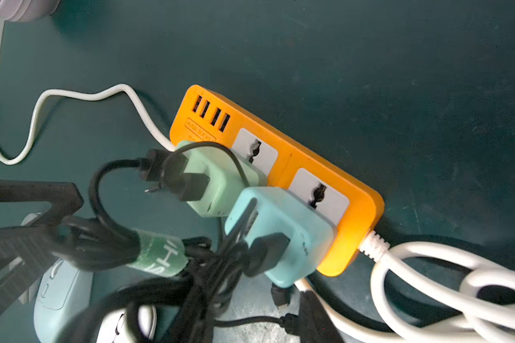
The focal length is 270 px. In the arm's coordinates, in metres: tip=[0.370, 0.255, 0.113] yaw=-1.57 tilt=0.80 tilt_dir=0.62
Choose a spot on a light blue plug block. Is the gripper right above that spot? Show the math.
Light blue plug block: at (308, 228)
Spot straight below the gripper: (290, 284)
Offset right in the picture: about 0.006 m
Offset up in the picture: about 0.022 m
Picture right, in the arm's axes = (cos(yaw), sin(yaw)) = (cos(-1.57), sin(-1.57)) = (0.001, -1.000)
Picture up, in the arm's axes = (-sin(yaw), cos(yaw)) = (1.000, 0.001)
Move = offset right * picture right + offset up * picture up = 0.006 * (0.001, -1.000) + 0.022 * (1.000, 0.001) = (0.022, -0.006) m
Target = tip + move = (0.370, 0.255) + (0.022, -0.006) = (0.392, 0.249) m
Length of the move = sqrt(0.022^2 + (-0.006)^2) = 0.023 m
Lined up (within 0.02 m)? 0.023 >= 0.02, so no
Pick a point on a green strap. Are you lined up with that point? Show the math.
Green strap: at (159, 252)
Spot straight below the gripper: (290, 284)
Offset right in the picture: about -0.044 m
Offset up in the picture: about 0.014 m
Picture right, in the arm's axes = (cos(yaw), sin(yaw)) = (cos(-1.57), sin(-1.57)) = (0.001, -1.000)
Picture up, in the arm's axes = (-sin(yaw), cos(yaw)) = (1.000, 0.001)
Move = offset right * picture right + offset up * picture up = -0.044 * (0.001, -1.000) + 0.014 * (1.000, 0.001) = (0.014, 0.044) m
Target = tip + move = (0.370, 0.255) + (0.014, 0.044) = (0.384, 0.299) m
Length of the move = sqrt(0.014^2 + 0.044^2) = 0.046 m
Lined up (within 0.02 m)? 0.046 >= 0.02, so no
